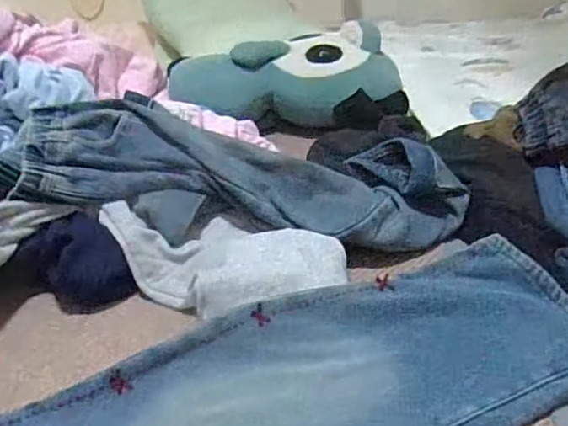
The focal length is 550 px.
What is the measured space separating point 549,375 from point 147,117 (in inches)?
23.41

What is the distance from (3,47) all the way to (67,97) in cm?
15.1

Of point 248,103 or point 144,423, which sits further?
point 248,103

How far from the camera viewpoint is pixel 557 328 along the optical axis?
1.848ft

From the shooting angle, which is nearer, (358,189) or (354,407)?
(354,407)

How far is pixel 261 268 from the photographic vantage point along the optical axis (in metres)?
0.631

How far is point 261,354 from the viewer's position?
21.55 inches

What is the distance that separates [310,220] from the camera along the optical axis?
741mm

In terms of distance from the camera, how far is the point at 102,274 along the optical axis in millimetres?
670

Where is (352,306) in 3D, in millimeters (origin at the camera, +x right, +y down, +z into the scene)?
(75, 102, 600)

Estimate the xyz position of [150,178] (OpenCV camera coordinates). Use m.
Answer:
(-0.179, -0.046, 0.739)

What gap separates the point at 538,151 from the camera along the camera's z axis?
2.549 ft

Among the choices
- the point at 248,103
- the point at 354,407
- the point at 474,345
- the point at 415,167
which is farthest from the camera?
the point at 248,103

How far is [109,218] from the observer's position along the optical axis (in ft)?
2.310

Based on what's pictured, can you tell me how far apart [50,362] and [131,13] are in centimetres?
179.1

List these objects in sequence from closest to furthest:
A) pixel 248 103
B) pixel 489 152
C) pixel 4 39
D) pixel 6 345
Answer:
pixel 6 345, pixel 489 152, pixel 4 39, pixel 248 103

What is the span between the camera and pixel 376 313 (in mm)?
592

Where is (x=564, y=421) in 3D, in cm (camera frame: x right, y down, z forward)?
(23.8, 17.7, 46.8)

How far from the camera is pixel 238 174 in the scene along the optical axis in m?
0.766

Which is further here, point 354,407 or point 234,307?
point 234,307

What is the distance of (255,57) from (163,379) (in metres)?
0.810

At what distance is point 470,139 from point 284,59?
0.479m

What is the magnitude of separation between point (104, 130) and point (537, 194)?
59.7cm
